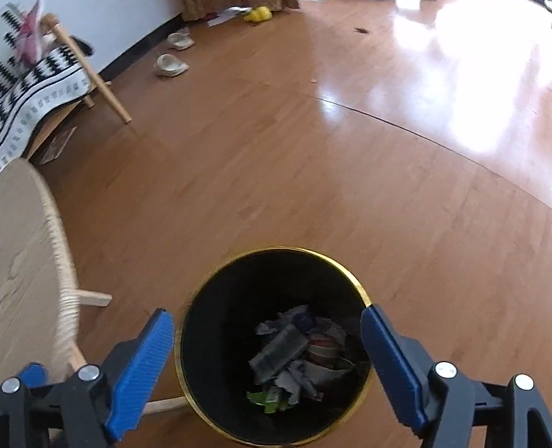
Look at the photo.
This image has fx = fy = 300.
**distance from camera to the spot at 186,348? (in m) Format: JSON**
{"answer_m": 0.343}

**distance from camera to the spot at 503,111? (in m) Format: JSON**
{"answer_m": 0.688}

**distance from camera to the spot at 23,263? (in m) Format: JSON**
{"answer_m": 0.223}

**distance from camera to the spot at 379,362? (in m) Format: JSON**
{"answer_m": 0.089}

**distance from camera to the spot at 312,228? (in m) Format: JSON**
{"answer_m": 0.658}

